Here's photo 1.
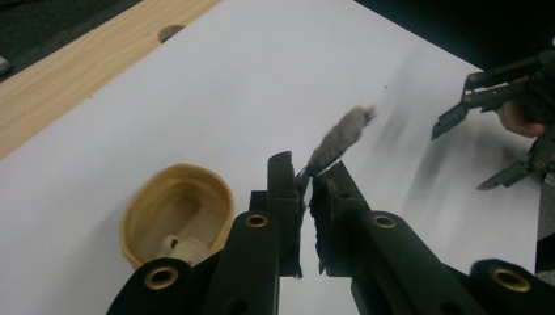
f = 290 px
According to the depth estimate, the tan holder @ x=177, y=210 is 26 cm from the camera.
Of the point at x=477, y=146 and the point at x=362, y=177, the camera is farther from the point at x=477, y=146.
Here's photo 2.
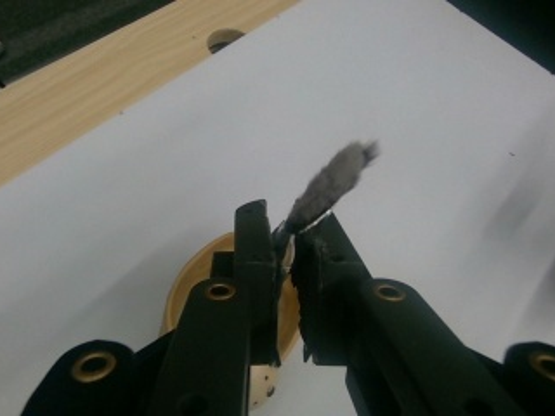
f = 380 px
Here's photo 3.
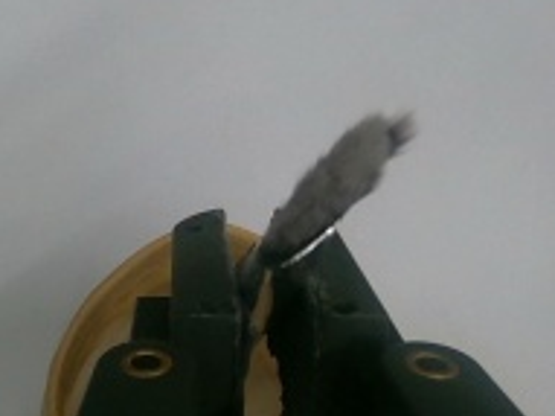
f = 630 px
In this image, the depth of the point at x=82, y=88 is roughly 25 cm.
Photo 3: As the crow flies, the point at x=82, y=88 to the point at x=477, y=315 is 18 cm.
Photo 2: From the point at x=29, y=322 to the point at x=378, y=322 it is 24 cm.
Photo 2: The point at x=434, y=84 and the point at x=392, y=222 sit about 18 cm from each other.
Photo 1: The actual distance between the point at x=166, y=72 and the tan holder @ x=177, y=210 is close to 17 cm.
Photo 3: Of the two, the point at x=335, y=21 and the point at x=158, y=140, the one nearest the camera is the point at x=158, y=140.
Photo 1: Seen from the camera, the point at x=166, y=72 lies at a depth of 34 cm.
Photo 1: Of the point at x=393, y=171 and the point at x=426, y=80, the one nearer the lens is the point at x=393, y=171.
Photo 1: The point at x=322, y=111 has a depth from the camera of 35 cm.
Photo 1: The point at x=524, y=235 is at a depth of 33 cm.
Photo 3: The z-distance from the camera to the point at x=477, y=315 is 26 cm.
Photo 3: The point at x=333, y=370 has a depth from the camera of 8 cm.
